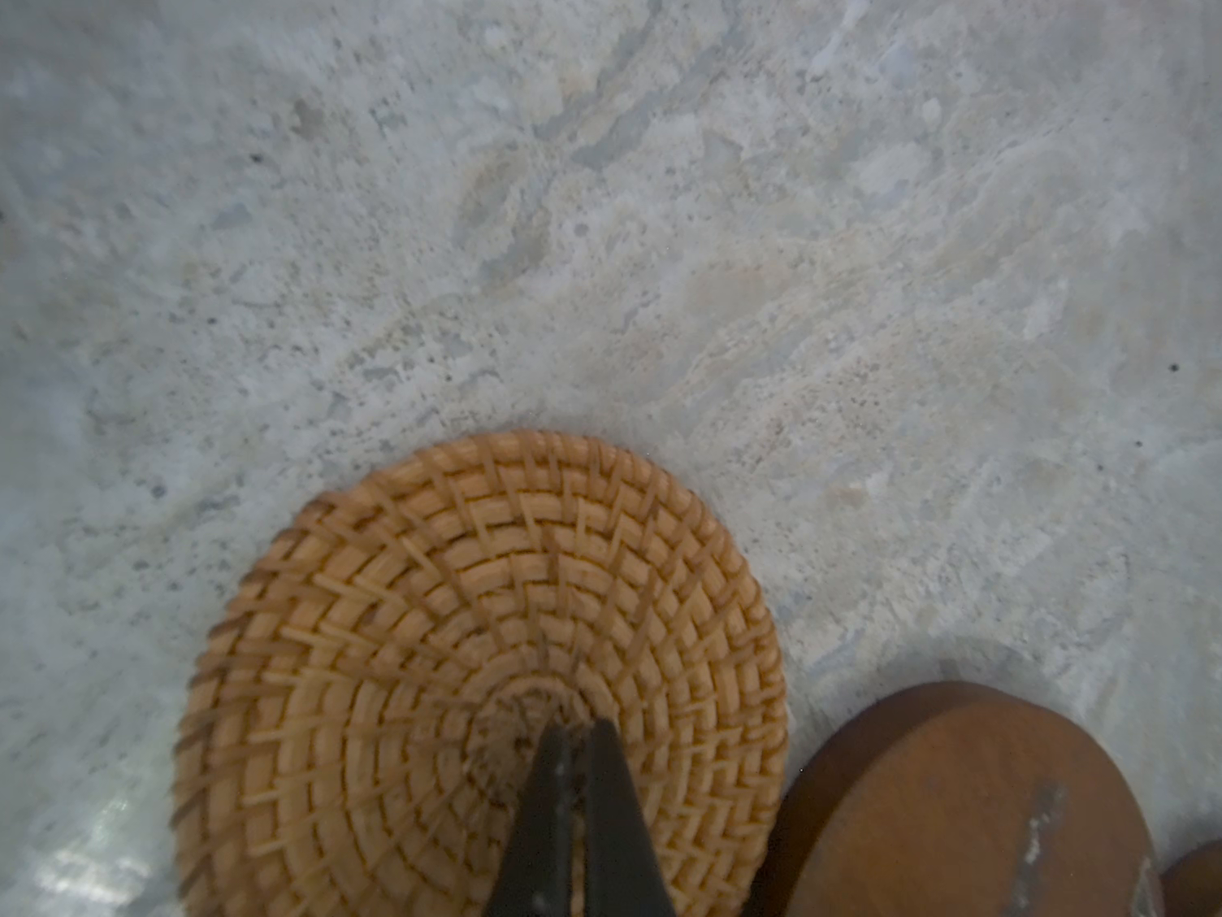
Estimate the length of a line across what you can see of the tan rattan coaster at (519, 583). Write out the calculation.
Real span ≈ 10.3 cm
Opposite edges: (197, 674), (782, 674)
Span in the image = 782 - 197 = 585 px
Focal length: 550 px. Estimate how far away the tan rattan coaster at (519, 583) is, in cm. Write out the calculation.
Distance = focal length * real span / span in the image = 550 * 10.3 / 585 = 9.7 cm
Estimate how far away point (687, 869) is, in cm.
10.1
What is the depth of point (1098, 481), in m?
0.144
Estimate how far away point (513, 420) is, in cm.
10.3
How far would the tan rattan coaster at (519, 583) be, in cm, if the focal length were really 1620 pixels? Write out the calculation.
Distance = focal length * real span / span in the image = 1620 * 10.3 / 585 = 28.5 cm
